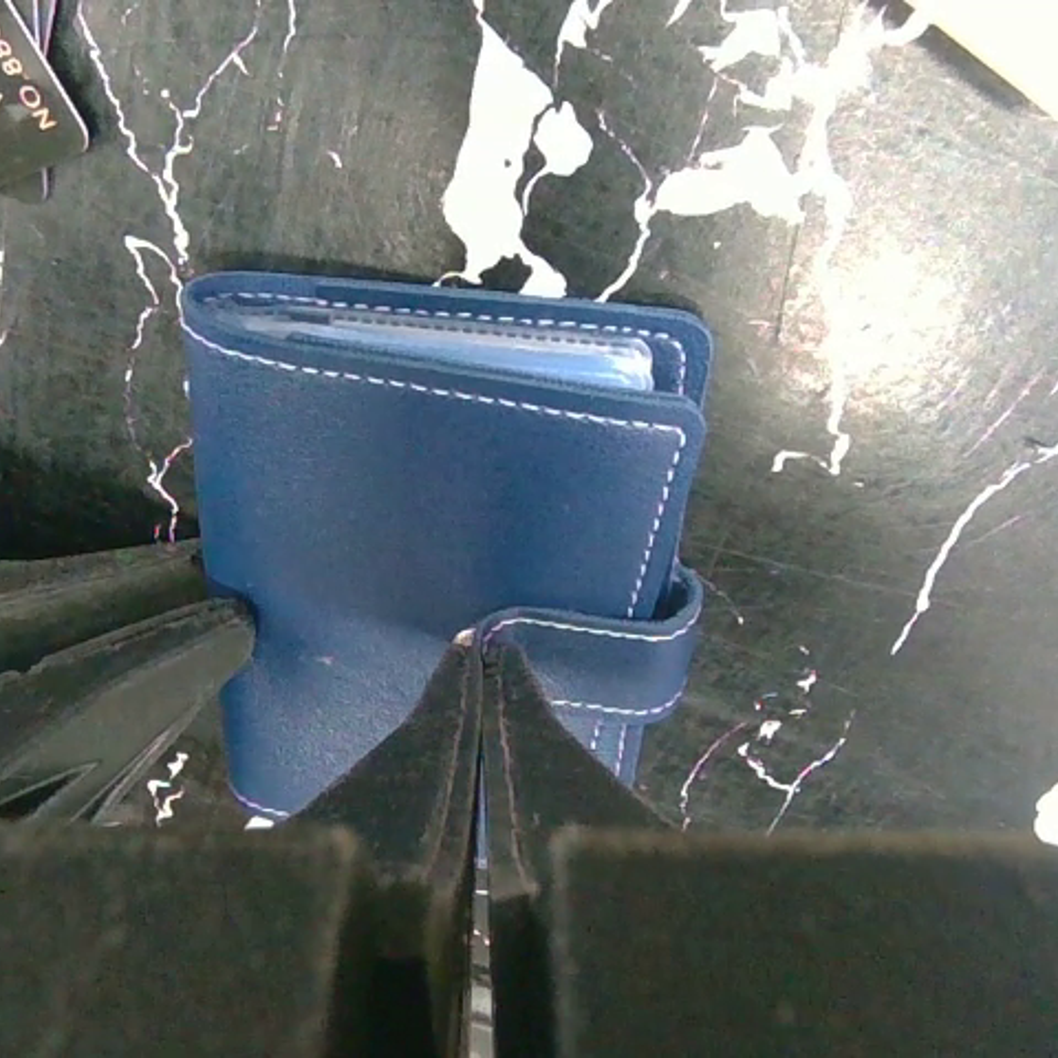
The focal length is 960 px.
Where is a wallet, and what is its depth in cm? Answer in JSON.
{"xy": [450, 430], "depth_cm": 13.4}
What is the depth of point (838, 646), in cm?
16.7
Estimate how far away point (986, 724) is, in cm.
17.4
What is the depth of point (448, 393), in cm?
13.2
